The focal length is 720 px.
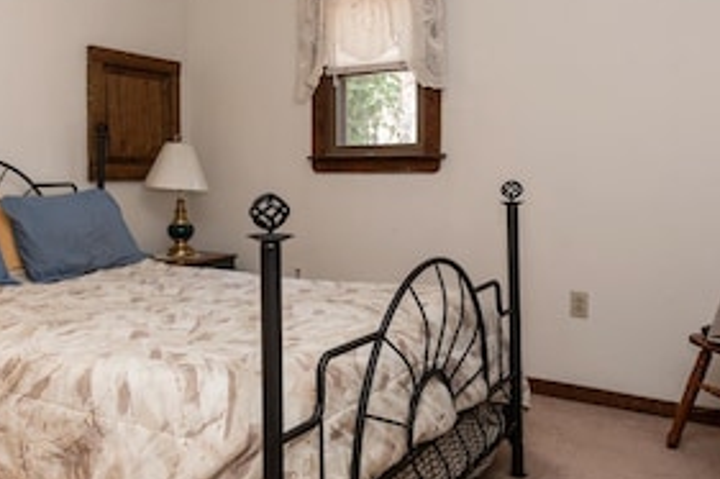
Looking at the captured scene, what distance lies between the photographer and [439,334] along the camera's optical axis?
2215 mm

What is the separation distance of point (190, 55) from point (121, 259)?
6.41 feet

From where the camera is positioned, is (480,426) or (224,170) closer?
(480,426)

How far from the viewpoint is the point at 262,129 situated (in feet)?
14.7

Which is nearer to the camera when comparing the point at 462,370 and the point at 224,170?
the point at 462,370

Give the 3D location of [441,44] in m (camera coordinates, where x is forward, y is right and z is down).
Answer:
(3.86, 0.40, -1.04)

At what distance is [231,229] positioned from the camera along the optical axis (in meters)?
4.64

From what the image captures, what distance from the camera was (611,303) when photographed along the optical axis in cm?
370

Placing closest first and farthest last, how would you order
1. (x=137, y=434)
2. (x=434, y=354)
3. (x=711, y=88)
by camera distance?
1. (x=137, y=434)
2. (x=434, y=354)
3. (x=711, y=88)

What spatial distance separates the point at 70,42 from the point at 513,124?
2.45 meters

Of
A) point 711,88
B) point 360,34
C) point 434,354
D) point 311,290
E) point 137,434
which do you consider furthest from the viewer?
point 360,34

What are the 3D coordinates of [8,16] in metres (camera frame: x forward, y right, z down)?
(3.39, -1.83, -1.16)

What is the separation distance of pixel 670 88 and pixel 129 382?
290 cm

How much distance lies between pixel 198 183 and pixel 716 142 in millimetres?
2606

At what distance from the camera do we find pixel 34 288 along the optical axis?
269 cm

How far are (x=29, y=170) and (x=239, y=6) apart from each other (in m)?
1.76

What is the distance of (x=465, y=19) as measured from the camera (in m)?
3.87

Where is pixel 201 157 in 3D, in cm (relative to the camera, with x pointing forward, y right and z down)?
(472, -110, -56)

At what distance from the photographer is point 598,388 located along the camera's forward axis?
3768 mm

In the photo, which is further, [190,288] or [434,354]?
[190,288]

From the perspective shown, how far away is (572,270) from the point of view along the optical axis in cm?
378

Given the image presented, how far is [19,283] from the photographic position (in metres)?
2.80

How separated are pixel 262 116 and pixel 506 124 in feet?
4.91
